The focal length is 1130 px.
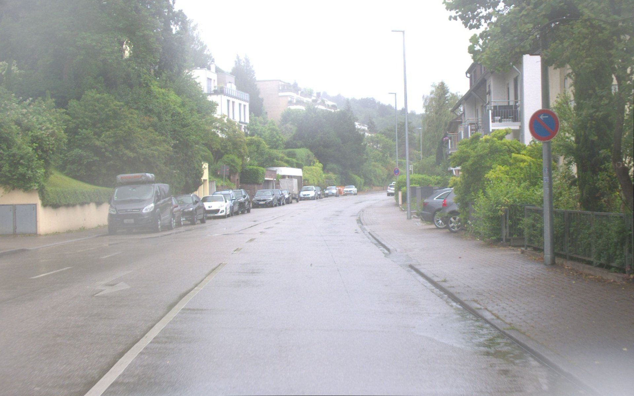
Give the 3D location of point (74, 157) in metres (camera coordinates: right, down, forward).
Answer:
(-11.71, -1.79, 55.15)

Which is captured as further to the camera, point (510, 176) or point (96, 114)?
point (96, 114)

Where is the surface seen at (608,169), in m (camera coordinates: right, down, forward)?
(5.79, -0.48, 22.37)

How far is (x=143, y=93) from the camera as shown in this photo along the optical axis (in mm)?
60634

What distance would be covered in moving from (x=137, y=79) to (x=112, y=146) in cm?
1288

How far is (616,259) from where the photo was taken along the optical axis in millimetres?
17487

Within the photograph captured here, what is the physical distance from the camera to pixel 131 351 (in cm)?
1071

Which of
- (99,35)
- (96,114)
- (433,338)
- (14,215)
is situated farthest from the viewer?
(99,35)

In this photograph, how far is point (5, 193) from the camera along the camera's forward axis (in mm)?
41237

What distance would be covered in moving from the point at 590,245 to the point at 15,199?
26911 mm

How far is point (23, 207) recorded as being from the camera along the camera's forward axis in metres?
41.3

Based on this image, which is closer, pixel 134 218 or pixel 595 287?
pixel 595 287

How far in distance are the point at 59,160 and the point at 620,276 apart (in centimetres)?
3349

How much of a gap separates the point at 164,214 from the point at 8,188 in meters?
5.85

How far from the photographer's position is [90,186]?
47997 mm

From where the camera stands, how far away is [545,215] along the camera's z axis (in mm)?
22796

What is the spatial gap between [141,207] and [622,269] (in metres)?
27.6

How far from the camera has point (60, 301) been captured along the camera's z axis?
51.0ft

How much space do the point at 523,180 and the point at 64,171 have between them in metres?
23.0

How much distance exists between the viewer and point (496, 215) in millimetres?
27313

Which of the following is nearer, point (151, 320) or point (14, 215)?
point (151, 320)

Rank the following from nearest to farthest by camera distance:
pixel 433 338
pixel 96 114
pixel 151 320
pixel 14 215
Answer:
pixel 433 338 < pixel 151 320 < pixel 14 215 < pixel 96 114

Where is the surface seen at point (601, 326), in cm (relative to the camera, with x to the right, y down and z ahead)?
(305, 141, 1206)
